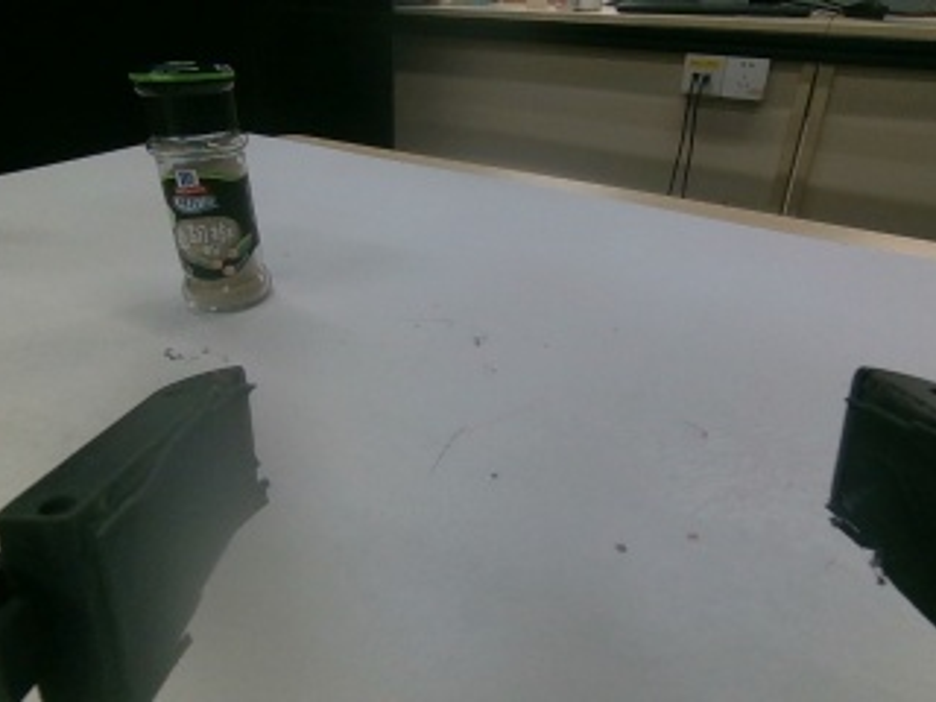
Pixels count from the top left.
distance from the black lid located at x=182, y=86 to the spice jar located at x=194, y=144? Answer in centimeters. Number only.
=> 2.3
How wide does the hand have to open to take the dark label located at x=209, y=197? Answer in centimeters. Number only.
=> 3.4
